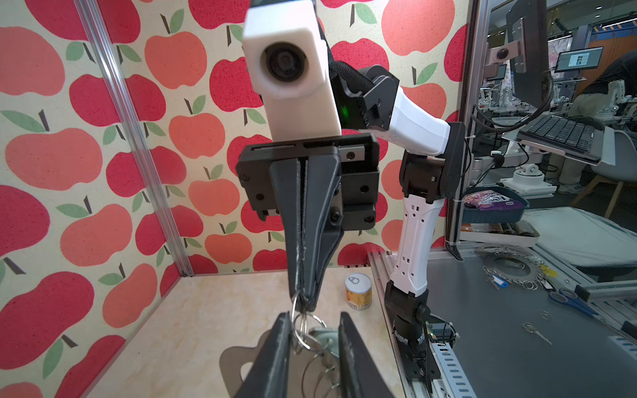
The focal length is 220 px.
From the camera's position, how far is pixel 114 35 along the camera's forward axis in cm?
65.6

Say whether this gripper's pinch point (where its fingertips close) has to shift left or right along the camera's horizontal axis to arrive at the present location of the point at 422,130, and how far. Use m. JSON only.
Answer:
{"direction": "right", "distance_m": 0.153}

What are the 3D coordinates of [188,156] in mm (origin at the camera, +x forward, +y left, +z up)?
(761, 429, 124)

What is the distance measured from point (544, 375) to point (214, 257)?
3.212 ft

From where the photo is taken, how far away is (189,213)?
0.839 meters

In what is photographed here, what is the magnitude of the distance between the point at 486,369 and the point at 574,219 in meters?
0.983

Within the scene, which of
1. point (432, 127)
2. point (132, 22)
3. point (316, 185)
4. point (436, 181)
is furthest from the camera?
point (132, 22)

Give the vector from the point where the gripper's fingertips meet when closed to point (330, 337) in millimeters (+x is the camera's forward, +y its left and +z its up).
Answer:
(-6, -6, -3)

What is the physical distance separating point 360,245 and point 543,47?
662 millimetres

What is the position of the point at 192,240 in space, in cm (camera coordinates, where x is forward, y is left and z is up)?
(87.8, 47.9, -16.6)

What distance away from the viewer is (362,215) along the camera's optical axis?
0.162 m

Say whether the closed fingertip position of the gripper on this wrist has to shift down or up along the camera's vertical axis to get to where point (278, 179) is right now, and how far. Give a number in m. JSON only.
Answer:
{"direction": "up", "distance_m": 0.059}

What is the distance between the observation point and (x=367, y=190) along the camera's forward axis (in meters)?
0.158

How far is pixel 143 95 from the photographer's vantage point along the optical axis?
27.78 inches

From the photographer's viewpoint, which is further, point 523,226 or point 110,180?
point 523,226

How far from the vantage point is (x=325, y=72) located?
112 millimetres

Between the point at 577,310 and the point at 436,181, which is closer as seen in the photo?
the point at 436,181

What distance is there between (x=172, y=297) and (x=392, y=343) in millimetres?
713

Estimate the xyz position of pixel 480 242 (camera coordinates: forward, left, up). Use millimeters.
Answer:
(824, -617, -163)

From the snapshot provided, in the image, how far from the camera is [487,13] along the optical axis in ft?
1.852

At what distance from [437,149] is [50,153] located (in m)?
0.844

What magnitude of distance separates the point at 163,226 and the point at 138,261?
0.141m

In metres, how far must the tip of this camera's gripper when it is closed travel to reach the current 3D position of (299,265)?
0.023

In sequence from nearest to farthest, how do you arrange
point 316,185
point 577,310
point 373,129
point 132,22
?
point 316,185
point 373,129
point 577,310
point 132,22

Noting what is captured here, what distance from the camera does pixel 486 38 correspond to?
0.581 meters

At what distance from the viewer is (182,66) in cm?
66.7
